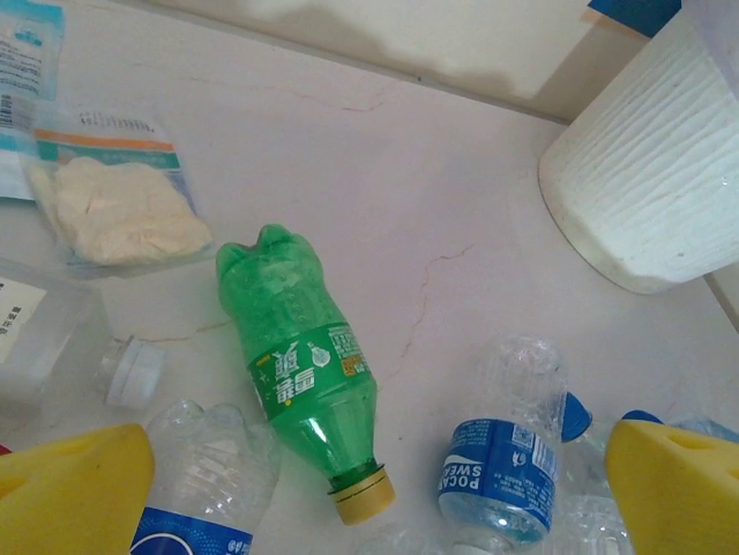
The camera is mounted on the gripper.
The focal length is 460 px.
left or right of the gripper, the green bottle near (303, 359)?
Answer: left
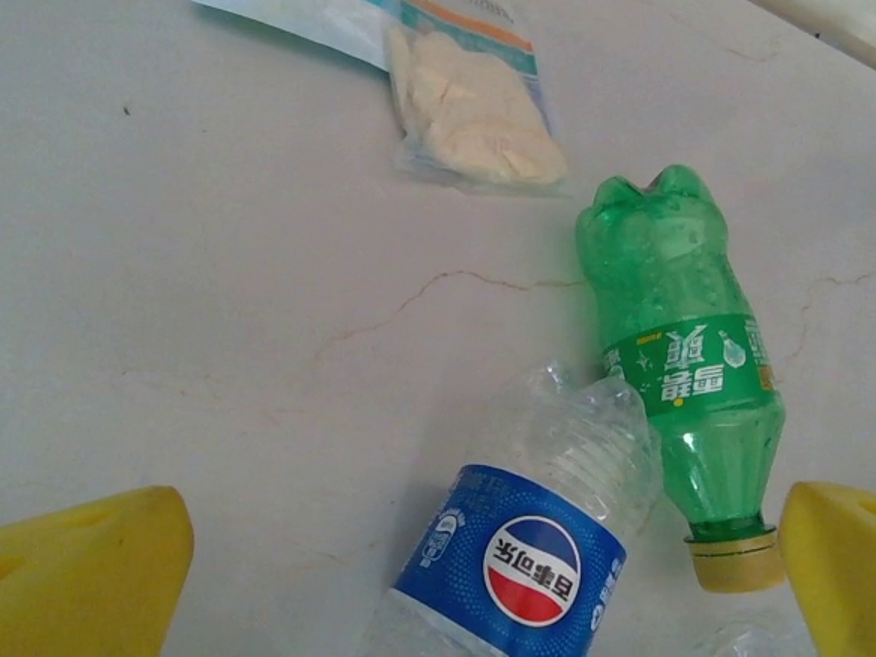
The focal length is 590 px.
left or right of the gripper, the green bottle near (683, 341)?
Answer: right
